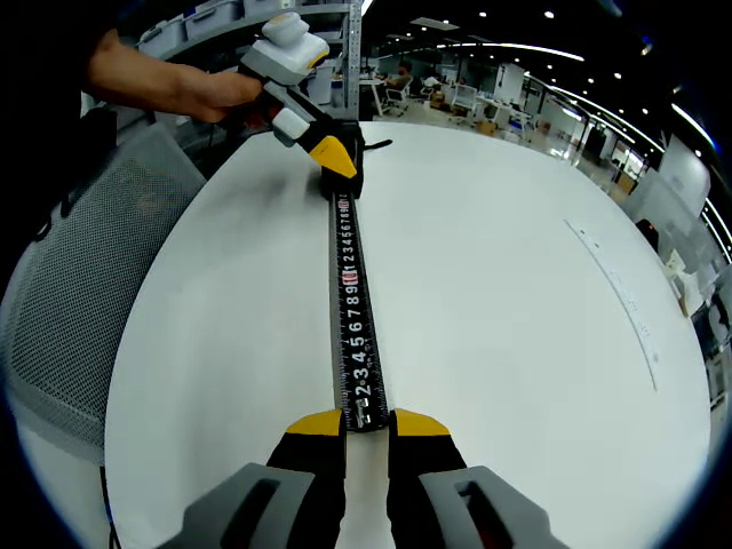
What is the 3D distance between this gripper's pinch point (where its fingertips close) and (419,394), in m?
0.029

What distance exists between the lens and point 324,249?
0.209 metres

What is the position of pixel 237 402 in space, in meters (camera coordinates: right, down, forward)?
(-0.084, 0.070, 0.126)

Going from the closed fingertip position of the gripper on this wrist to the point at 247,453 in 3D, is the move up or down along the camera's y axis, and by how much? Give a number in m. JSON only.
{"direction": "down", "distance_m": 0.034}

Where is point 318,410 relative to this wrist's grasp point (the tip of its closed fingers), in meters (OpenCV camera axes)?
(-0.034, 0.008, 0.003)

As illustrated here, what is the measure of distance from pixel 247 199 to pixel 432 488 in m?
0.327

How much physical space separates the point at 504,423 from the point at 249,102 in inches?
14.15

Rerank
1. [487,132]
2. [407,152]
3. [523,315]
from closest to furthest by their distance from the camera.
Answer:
1. [523,315]
2. [407,152]
3. [487,132]

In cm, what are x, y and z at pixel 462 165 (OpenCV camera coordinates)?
(16.0, -22.0, 35.6)

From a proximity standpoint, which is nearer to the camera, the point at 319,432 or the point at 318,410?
the point at 319,432

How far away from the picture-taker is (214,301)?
6.69 inches

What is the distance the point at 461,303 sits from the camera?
180 mm

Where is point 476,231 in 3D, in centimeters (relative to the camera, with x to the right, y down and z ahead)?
(11.4, -6.5, 23.7)

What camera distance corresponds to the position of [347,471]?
10.7cm

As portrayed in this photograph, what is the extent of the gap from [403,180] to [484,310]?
0.686ft

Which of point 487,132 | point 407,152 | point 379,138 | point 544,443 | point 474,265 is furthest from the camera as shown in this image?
point 487,132

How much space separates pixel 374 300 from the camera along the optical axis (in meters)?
0.178

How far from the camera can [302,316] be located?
0.547 ft

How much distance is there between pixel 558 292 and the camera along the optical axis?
0.636ft

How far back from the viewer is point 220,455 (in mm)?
102

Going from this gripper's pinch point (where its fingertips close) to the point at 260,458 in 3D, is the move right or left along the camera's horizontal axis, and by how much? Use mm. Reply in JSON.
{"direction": "left", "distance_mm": 68}

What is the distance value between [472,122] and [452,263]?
476.9 centimetres

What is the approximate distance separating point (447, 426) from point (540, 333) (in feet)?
0.373

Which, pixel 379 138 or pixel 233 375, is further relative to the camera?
pixel 379 138

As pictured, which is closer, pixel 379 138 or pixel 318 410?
pixel 318 410

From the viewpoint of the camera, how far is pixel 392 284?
0.617 feet

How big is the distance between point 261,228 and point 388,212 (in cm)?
13.5
